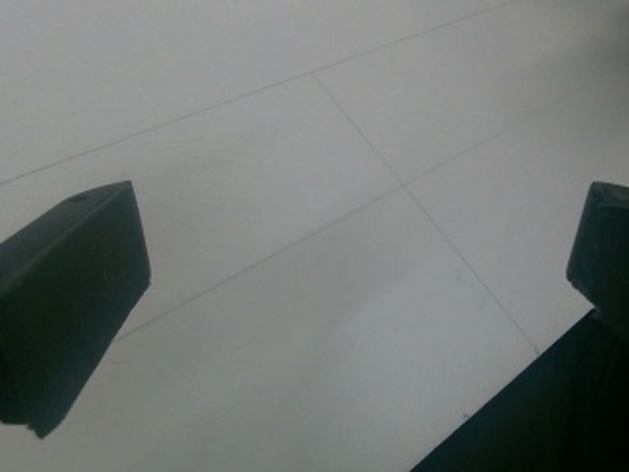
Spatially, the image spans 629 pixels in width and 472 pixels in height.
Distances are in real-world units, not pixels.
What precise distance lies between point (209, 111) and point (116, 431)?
0.16 m

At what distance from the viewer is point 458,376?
0.621ft

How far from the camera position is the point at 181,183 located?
0.21m

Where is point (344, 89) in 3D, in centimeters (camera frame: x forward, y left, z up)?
(25.8, -1.9, 8.9)

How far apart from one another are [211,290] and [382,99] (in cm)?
15.4

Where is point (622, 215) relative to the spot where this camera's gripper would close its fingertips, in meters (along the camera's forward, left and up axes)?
(-0.033, -0.046, -0.001)

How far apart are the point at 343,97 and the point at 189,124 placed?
0.297 feet

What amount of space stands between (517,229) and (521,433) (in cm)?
10.4

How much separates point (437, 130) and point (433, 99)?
0.083 ft

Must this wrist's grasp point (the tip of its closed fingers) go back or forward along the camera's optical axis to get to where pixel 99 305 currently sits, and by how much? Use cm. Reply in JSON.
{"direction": "back", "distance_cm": 3.4}

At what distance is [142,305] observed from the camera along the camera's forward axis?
0.604 feet

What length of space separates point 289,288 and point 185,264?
0.05 m

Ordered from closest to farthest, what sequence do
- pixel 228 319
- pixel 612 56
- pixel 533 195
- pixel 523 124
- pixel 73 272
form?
pixel 73 272 < pixel 228 319 < pixel 533 195 < pixel 523 124 < pixel 612 56

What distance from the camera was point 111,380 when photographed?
0.17m

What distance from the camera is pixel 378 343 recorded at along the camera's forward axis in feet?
0.63

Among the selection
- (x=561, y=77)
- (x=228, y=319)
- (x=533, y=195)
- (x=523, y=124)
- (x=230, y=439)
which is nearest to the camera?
(x=230, y=439)

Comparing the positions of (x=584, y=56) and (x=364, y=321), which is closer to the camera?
(x=364, y=321)

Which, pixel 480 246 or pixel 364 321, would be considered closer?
pixel 364 321

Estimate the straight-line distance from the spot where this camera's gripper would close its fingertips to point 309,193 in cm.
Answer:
11.6

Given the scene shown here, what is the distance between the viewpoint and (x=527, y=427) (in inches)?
7.21

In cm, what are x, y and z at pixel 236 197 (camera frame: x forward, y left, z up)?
(21.4, 3.8, 1.9)

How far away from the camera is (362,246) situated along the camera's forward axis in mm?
212

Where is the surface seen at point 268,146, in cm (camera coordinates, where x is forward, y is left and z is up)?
(23.1, 2.5, 4.8)

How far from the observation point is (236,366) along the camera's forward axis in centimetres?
17.8

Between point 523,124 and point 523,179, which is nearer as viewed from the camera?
point 523,179

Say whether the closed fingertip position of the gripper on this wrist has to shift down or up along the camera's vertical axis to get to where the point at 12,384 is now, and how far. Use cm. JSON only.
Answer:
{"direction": "down", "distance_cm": 2.4}

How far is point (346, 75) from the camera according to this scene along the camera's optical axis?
26.3 cm
